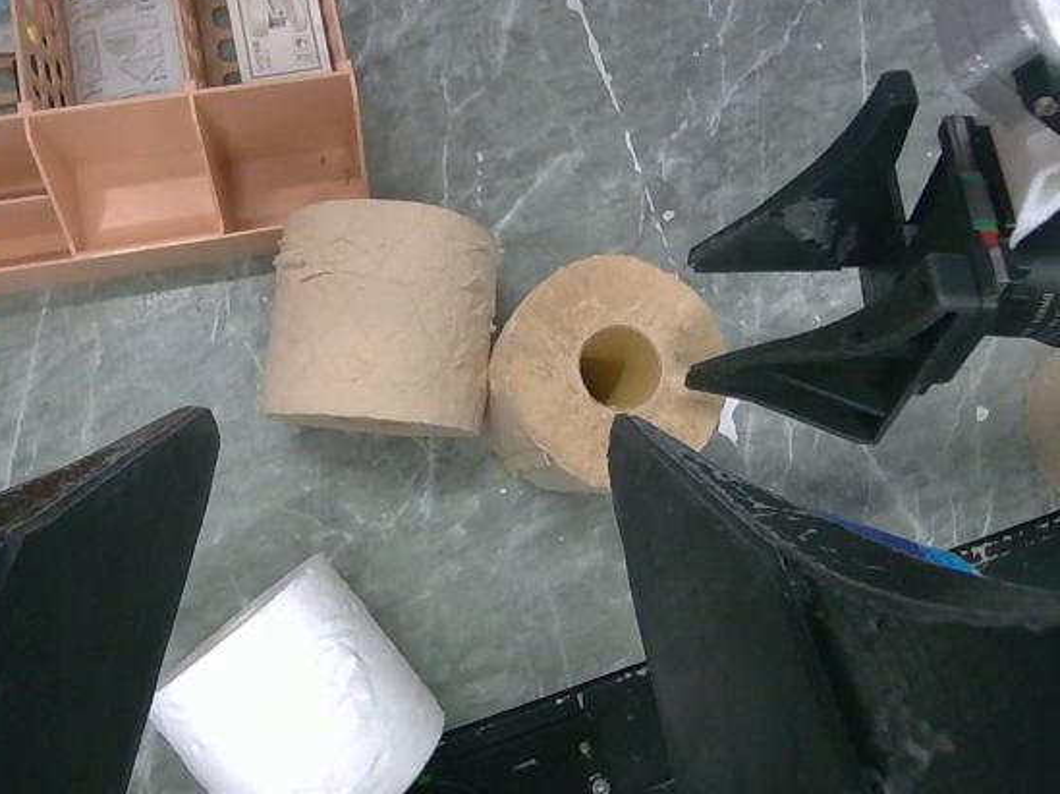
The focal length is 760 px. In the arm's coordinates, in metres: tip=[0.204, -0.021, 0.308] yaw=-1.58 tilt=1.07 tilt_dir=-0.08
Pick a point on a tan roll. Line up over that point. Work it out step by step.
Tan roll: pixel (385, 283)
Going straight down, the gripper lands at: (381, 469)
Offset right in the picture ≈ -0.004 m
Offset up in the picture ≈ 0.084 m
Picture right, in the arm's axes = (cos(yaw), sin(yaw)) = (cos(-1.58), sin(-1.58)) = (-0.009, -1.000)
Picture up, in the arm's axes = (-sin(yaw), cos(yaw)) = (1.000, -0.009)
Move = offset right × picture right + offset up × picture up = -0.004 × (-0.009, -1.000) + 0.084 × (1.000, -0.009) = (0.084, 0.003) m
New position = tip + move = (0.204, -0.021) + (0.084, 0.003) = (0.288, -0.018) m
Distance to move = √(0.084² + 0.003²) = 0.084 m
Lined up before moving (within 0.02 m)? 0.084 ≥ 0.02, so no
